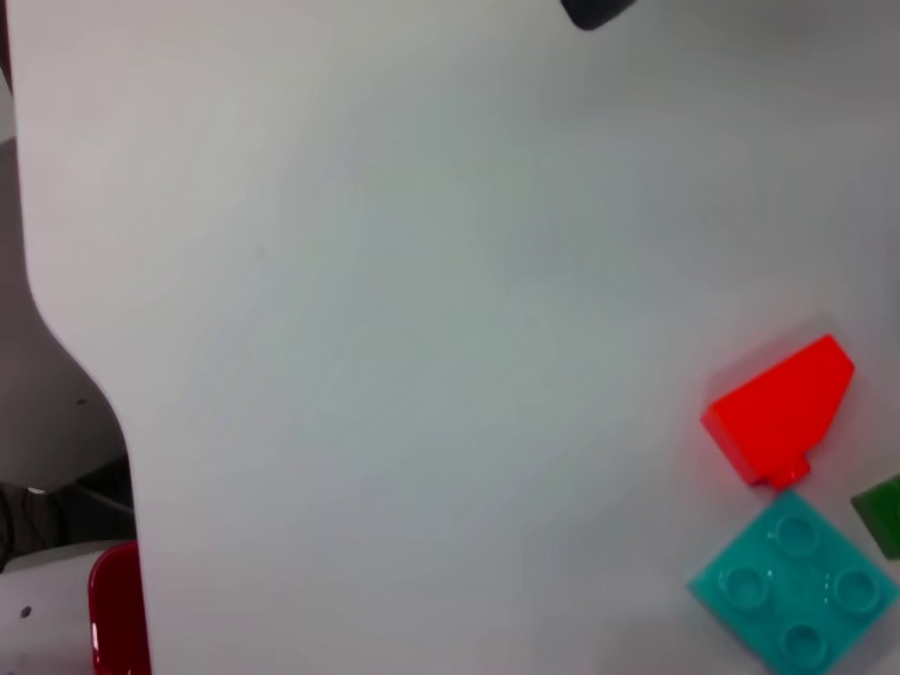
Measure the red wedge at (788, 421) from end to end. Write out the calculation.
True size ≈ 3.0 cm
Edges: (727, 458), (849, 385)
Size in the image = √((849 − 727)² + (458 − 385)²) = 142 px
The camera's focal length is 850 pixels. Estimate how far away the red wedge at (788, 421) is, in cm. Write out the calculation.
Depth = focal length × true size ÷ size in the image = 850 × 3.0 ÷ 142 = 18.0 cm
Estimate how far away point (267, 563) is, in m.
0.20
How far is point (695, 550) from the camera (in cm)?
19.0
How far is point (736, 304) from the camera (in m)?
0.20
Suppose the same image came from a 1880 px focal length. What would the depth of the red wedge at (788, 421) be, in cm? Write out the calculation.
Depth = focal length × true size ÷ size in the image = 1880 × 3.0 ÷ 142 = 39.7 cm
